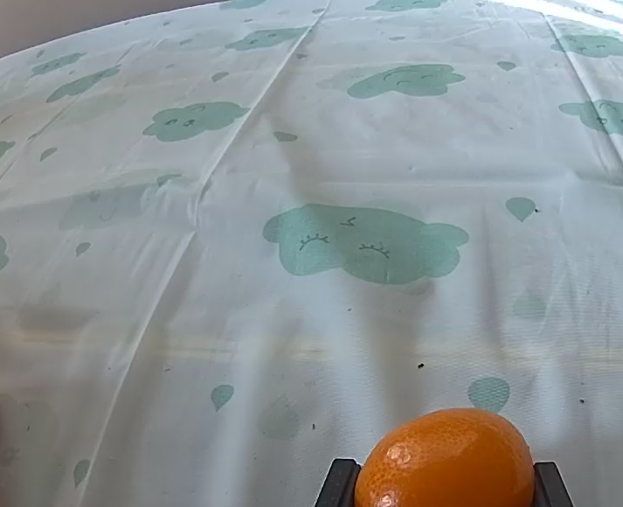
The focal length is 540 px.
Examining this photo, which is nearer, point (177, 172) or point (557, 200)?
point (557, 200)

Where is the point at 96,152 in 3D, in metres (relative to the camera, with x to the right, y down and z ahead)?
(-0.126, -0.060, 0.292)

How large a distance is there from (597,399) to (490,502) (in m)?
0.06

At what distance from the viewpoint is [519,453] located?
9.4cm

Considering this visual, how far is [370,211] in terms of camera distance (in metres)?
0.20

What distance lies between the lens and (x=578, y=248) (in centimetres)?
17.2

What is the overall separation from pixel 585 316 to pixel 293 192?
0.12 meters

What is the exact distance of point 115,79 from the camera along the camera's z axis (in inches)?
15.23

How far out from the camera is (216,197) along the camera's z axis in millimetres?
228

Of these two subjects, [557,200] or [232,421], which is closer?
[232,421]

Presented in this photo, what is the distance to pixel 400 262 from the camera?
18.0cm

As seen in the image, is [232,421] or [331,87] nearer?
[232,421]

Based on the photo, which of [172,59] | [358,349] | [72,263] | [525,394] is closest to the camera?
[525,394]

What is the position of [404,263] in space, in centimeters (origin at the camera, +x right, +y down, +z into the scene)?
(3.1, 0.3, 17.9)

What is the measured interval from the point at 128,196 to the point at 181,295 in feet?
0.27

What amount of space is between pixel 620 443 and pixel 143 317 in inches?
6.13

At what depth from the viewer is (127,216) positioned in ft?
0.76

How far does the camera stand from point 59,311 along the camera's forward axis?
0.19m

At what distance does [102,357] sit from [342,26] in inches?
12.19

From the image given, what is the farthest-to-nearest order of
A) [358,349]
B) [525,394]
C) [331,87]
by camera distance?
1. [331,87]
2. [358,349]
3. [525,394]

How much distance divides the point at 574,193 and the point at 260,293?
0.13 m

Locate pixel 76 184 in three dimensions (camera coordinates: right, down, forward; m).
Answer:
(-0.127, -0.039, 0.267)

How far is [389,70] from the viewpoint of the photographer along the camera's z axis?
308 millimetres
